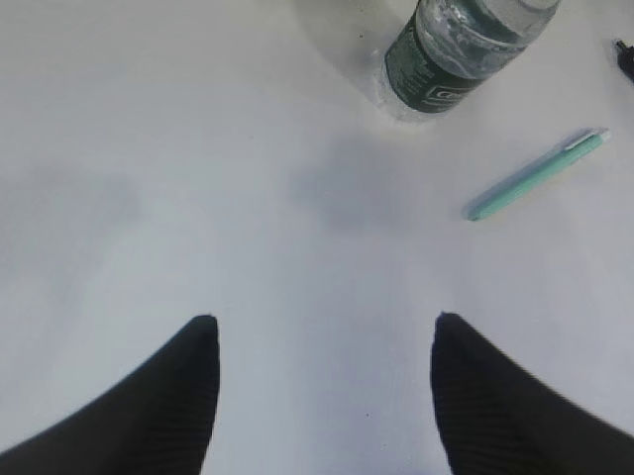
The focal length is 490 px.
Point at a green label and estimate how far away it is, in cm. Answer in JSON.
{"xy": [430, 89], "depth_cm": 29.3}
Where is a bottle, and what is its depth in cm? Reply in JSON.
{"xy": [454, 44], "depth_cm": 25.3}
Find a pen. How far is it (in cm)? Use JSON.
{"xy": [580, 147], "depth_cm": 36.0}
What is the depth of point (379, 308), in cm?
32.7
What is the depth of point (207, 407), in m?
0.108
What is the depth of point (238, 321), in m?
0.309
